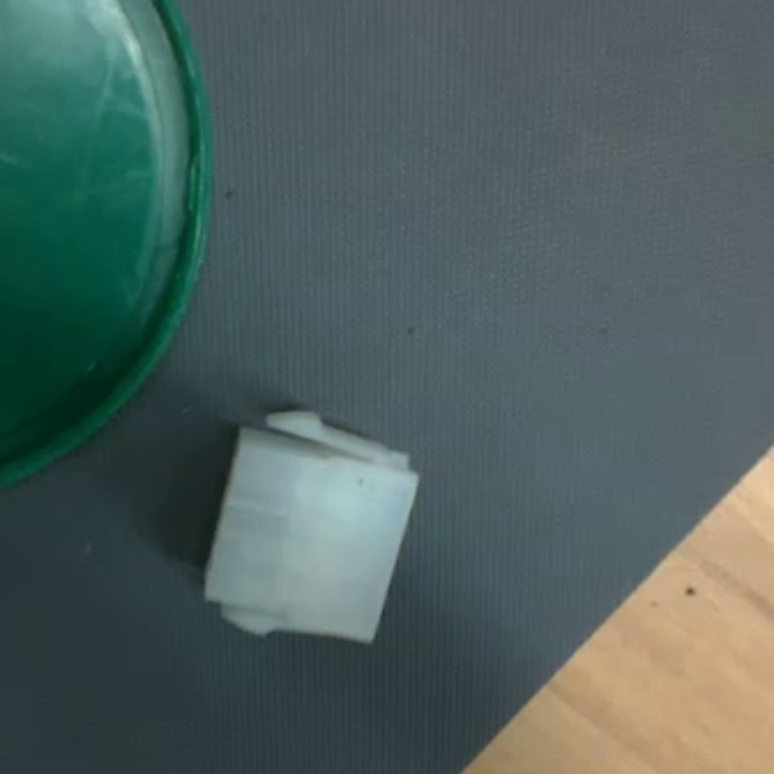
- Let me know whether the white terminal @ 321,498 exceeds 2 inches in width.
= no
